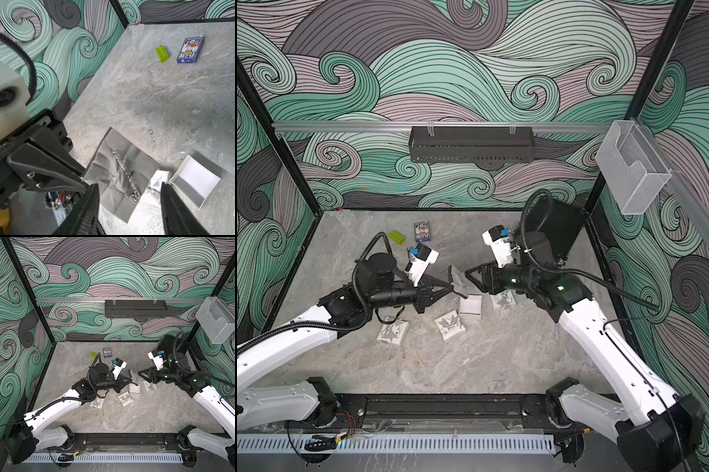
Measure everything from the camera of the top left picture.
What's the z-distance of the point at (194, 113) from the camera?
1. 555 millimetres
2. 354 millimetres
2. 354 millimetres

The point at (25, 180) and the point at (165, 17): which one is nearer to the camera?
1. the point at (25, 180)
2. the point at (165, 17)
1. the point at (25, 180)

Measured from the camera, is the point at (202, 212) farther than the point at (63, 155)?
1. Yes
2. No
1. Yes

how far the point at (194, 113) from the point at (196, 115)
9 millimetres

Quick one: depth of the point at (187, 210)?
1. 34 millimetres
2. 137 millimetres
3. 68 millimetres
3. 68 millimetres

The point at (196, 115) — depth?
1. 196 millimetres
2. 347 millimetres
2. 347 millimetres

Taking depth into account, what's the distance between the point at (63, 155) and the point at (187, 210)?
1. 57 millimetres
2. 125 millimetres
2. 125 millimetres

